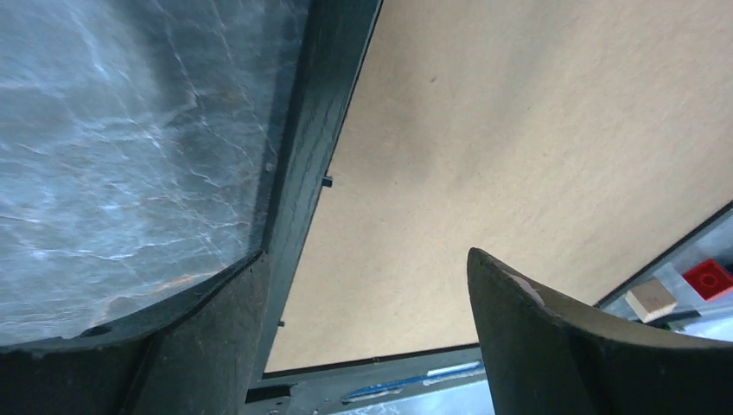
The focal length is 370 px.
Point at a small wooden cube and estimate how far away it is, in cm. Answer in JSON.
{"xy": [653, 302], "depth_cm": 37.9}
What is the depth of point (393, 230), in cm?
19.1
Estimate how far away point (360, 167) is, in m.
0.15
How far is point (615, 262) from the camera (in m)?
0.30
